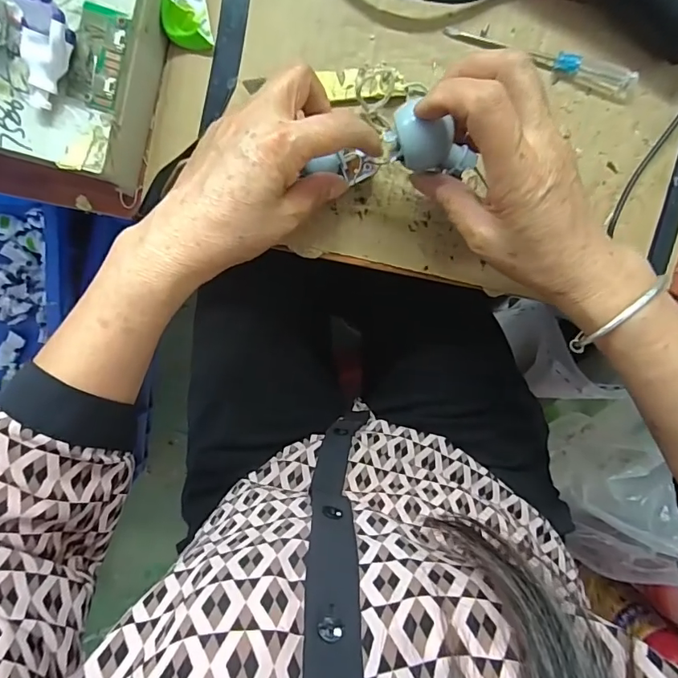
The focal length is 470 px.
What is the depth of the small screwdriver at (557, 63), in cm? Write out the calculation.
Opposite edges: (449, 27), (632, 88)
True size across the line of sight ≈ 12.3 cm
Size in pixels = √((632 − 449)² + (88 − 27)²) = 193 px
Depth = focal length × true size ÷ size in pixels = 470 × 12.3 ÷ 193 = 30.0 cm
